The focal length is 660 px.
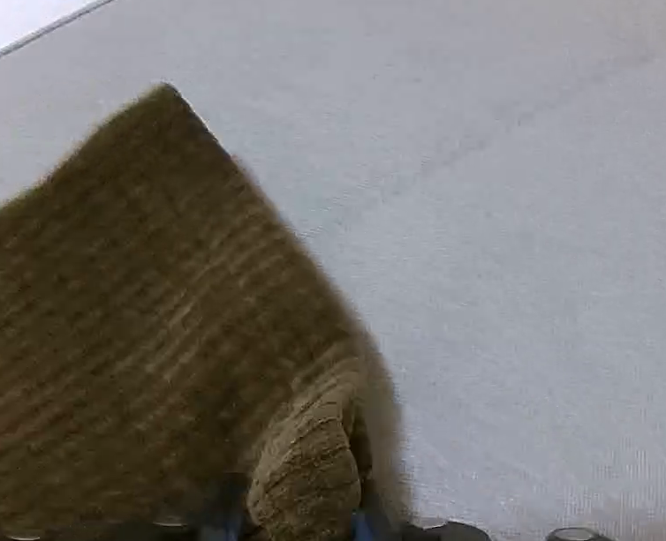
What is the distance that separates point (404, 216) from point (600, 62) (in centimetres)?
12.9

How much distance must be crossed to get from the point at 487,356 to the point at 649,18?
0.699ft

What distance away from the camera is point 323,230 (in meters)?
0.22

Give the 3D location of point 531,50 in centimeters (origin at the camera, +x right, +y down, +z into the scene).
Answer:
(8.6, -9.7, 27.0)

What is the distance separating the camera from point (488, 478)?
16.7 cm

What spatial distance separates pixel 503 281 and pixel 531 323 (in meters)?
0.02

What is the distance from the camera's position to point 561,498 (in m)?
0.16

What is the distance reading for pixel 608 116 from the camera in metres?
0.24

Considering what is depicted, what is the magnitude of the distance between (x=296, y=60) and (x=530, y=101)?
0.321 feet

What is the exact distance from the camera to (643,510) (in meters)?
0.16

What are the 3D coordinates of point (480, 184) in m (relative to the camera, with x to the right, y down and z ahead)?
(0.051, -0.030, 0.226)

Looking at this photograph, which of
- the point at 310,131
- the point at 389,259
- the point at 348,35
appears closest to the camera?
the point at 389,259

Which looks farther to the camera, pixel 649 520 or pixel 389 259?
pixel 389 259

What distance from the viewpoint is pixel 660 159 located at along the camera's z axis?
232 mm

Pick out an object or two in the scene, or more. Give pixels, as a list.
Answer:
- fabric (308, 468)

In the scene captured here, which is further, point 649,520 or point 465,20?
point 465,20

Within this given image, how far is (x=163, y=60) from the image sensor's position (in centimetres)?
27.8

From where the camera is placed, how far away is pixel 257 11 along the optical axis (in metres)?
0.29
